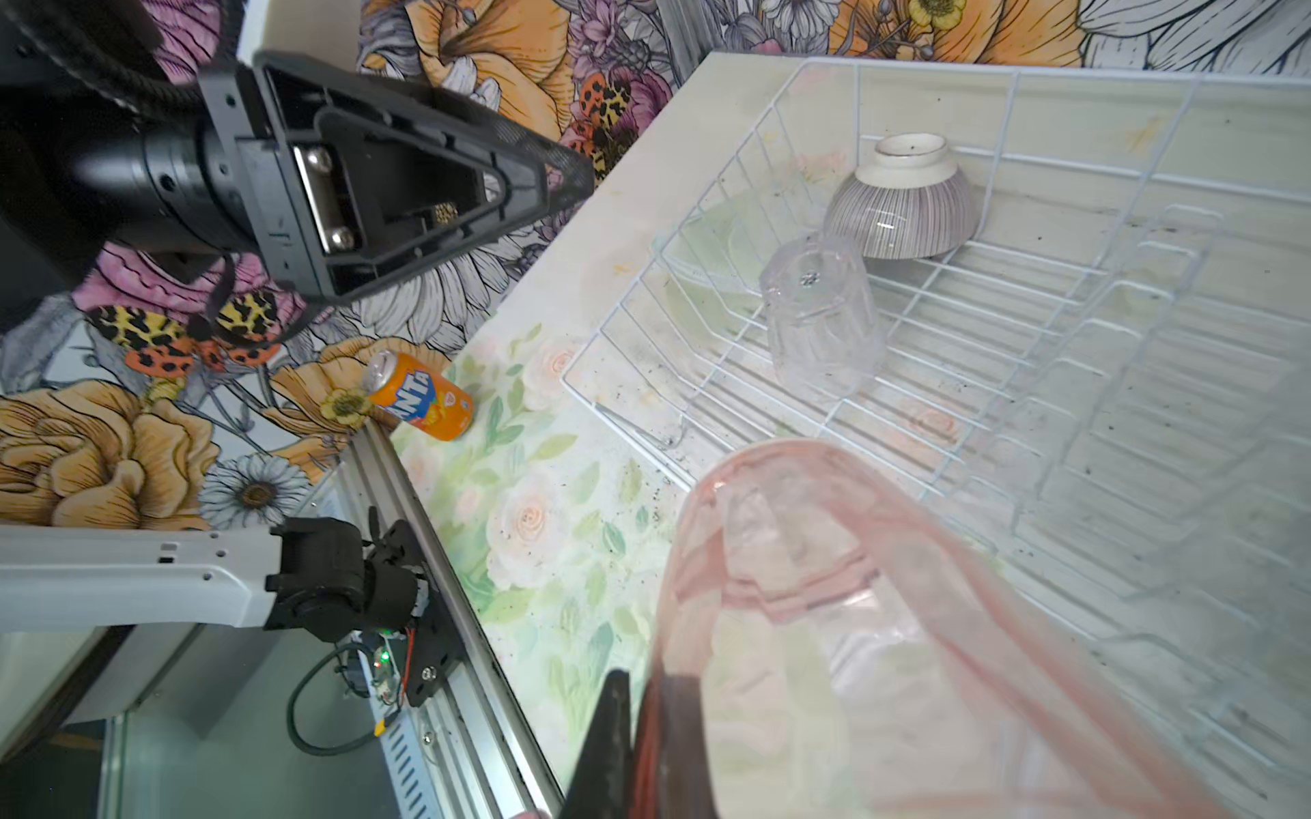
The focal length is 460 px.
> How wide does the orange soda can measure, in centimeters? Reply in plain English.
The real width of the orange soda can is roughly 6.0 cm.
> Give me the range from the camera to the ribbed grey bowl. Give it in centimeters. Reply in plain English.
Looking through the camera, the ribbed grey bowl is about 33.7 cm away.
